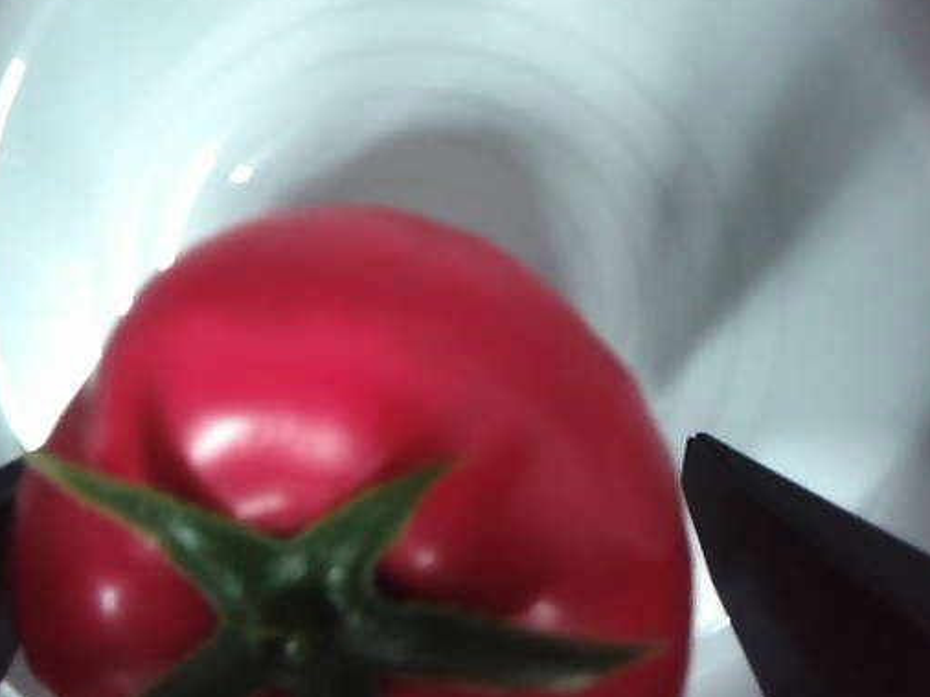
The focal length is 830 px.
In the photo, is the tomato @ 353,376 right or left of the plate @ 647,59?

left

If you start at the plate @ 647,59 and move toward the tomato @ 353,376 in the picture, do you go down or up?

down

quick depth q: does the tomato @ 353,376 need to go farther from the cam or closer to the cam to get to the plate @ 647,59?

farther

